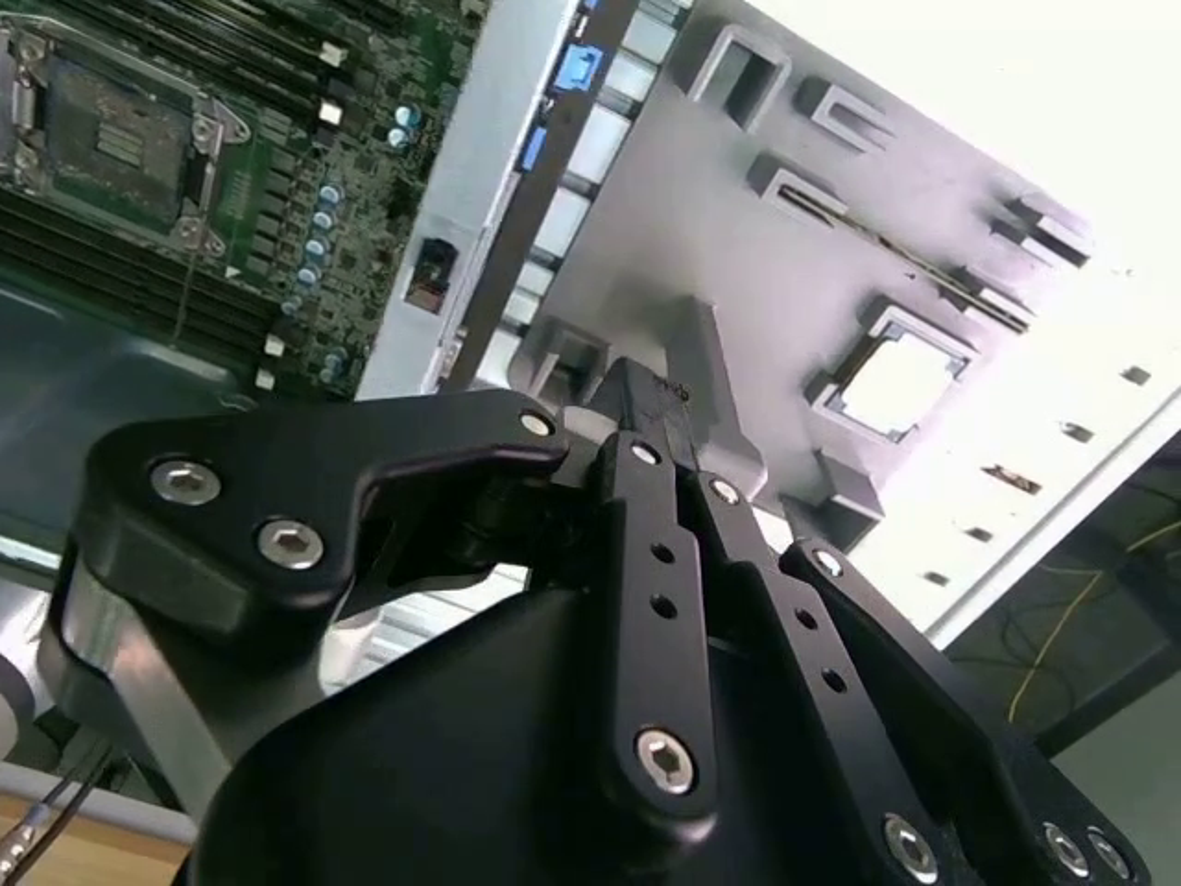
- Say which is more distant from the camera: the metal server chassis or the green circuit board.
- The green circuit board
